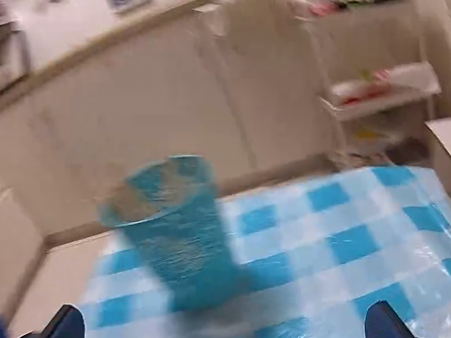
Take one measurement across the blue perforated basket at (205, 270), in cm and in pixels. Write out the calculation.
Actual span ≈ 19.2 cm
Edges: (148, 166), (187, 309)
Span in the image = sqrt((187 - 148)^2 + (309 - 166)^2) = 148 px
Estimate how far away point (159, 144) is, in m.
1.358
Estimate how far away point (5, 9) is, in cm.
142.1
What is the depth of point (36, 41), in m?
1.561
